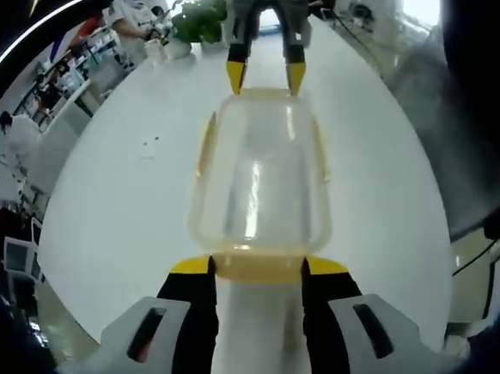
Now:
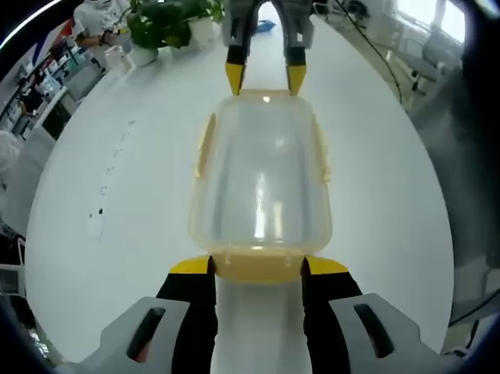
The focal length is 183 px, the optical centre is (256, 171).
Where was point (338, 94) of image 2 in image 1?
[328, 71]
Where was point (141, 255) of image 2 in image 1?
[191, 155]
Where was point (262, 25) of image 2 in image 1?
[275, 28]
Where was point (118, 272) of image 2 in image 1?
[167, 172]
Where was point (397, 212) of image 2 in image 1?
[369, 129]
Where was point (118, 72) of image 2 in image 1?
[155, 62]
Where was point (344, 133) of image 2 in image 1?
[330, 90]
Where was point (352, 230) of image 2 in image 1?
[336, 133]
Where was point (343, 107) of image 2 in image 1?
[331, 78]
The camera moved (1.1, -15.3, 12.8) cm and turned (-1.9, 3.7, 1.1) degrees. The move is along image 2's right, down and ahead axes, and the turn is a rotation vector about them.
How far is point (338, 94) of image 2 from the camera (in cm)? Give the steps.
In image 1: (328, 71)
Lens distortion: too large to triangulate
Estimated depth: about 30.9 cm
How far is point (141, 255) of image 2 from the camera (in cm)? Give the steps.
In image 1: (191, 155)
Lens distortion: too large to triangulate
Estimated depth: about 19.2 cm
